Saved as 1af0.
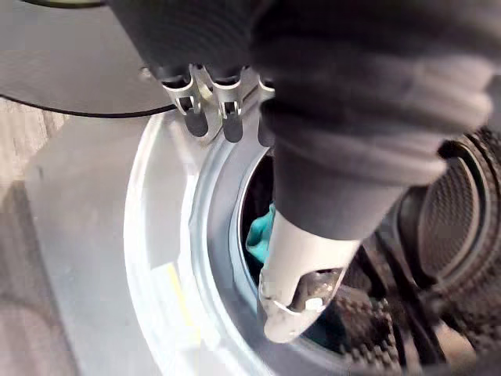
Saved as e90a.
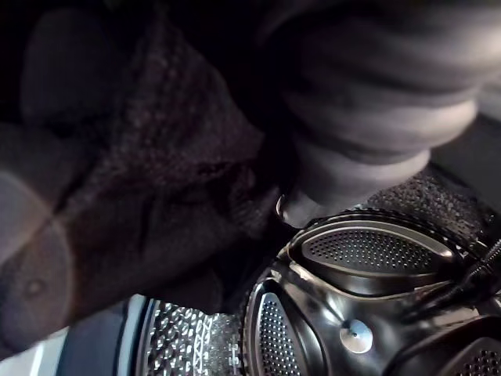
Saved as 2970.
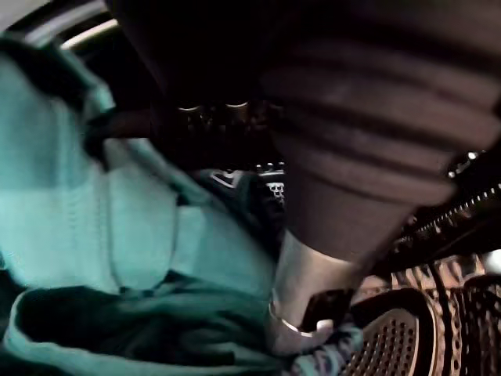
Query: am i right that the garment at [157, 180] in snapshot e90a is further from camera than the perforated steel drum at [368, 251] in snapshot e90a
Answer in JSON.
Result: {"answer": false}
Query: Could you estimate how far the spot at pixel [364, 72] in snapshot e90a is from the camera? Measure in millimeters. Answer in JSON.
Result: {"answer_mm": 44}
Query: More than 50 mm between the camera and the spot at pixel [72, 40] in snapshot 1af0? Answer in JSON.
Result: {"answer": true}
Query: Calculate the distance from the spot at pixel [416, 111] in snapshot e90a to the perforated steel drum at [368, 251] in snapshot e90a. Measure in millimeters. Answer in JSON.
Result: {"answer_mm": 557}
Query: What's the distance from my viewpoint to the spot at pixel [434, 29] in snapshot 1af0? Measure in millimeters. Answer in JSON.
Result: {"answer_mm": 39}
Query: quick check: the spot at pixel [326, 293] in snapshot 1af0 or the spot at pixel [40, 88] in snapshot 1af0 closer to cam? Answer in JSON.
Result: {"answer": "spot at pixel [326, 293] in snapshot 1af0"}
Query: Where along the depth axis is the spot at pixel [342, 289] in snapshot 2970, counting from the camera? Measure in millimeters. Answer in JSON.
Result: {"answer_mm": 64}
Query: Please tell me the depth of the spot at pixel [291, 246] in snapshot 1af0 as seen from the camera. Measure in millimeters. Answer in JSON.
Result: {"answer_mm": 75}
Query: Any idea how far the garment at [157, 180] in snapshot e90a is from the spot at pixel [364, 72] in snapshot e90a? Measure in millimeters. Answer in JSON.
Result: {"answer_mm": 52}
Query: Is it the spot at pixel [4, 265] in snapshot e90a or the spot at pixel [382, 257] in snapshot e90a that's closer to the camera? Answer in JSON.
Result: {"answer": "spot at pixel [4, 265] in snapshot e90a"}
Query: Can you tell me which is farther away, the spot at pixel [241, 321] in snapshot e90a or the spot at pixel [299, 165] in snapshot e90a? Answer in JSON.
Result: {"answer": "spot at pixel [241, 321] in snapshot e90a"}
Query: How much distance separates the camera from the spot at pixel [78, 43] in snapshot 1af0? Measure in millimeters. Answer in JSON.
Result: {"answer_mm": 118}
